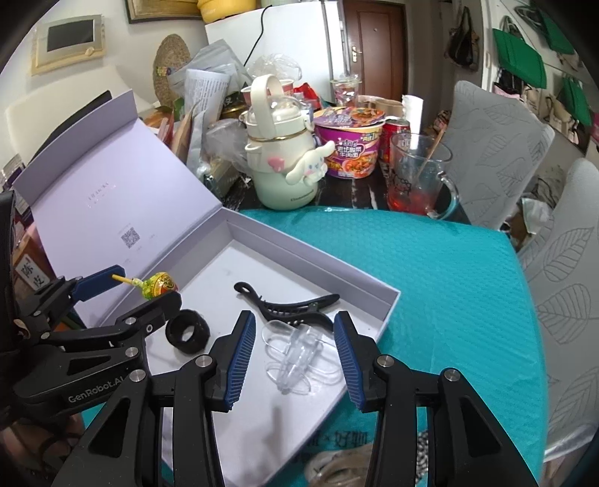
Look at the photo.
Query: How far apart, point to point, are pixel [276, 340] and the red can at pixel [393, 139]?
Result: 28 cm
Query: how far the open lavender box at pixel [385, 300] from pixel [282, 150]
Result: 21 cm
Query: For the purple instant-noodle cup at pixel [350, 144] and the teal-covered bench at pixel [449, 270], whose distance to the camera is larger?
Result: the purple instant-noodle cup
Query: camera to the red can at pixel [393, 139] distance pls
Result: 26 cm
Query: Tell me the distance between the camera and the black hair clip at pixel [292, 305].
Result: 21 cm
